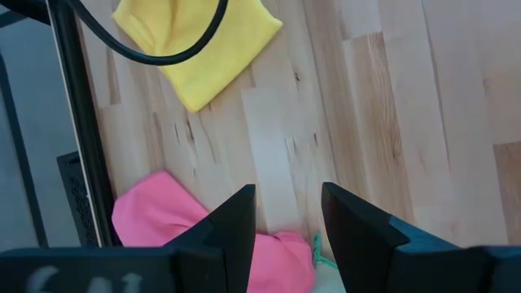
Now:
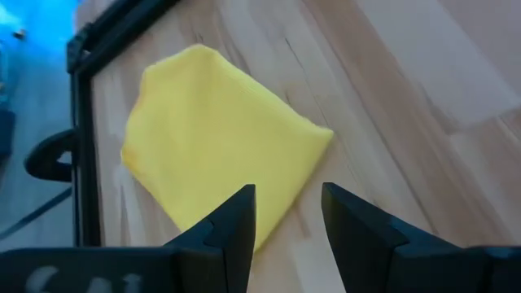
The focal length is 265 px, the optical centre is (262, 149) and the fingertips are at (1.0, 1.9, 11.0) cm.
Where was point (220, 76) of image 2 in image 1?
out of view
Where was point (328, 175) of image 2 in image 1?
[272, 51]
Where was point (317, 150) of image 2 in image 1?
[269, 35]
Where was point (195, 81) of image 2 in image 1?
out of view
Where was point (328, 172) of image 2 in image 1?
[273, 49]
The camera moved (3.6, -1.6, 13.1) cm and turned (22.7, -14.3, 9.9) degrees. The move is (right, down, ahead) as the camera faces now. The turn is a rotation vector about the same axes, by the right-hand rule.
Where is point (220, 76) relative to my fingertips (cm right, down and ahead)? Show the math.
Match in image 1: out of view, so can't triangulate
Depth ≈ 24.5 cm
Right of the camera = (x - centre x) * depth / focal length = (220 - 262) * 24.5 / 265 = -3.9 cm
Down from the camera = (y - centre y) * depth / focal length = (76 - 149) * 24.5 / 265 = -6.7 cm
Offset = (right, down, depth) - fingertips = (-3.9, -6.7, 24.5) - (1.0, 1.9, 11.0) = (-4.9, -8.6, 13.5) cm
Between the fingers? no
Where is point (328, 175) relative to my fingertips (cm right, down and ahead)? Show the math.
Match in image 1: (272, 51)
Lens distortion: small, but the parallax is too slight for a reliable depth
Depth ≈ 20.0 cm
Right of the camera = (x - centre x) * depth / focal length = (328 - 262) * 20.0 / 265 = 5.0 cm
Down from the camera = (y - centre y) * depth / focal length = (175 - 149) * 20.0 / 265 = 2.0 cm
Offset = (right, down, depth) - fingertips = (5.0, 2.0, 20.0) - (1.0, 1.9, 11.0) = (4.0, 0.1, 9.0) cm
Between the fingers? no
